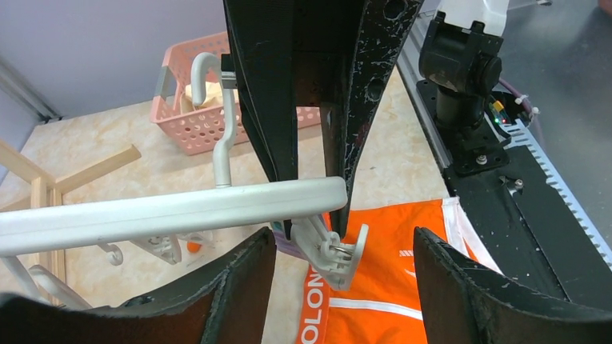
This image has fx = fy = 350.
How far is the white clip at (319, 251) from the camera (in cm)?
15.0
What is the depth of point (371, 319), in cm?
34.8
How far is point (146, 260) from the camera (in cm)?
44.5
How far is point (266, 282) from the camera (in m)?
0.131
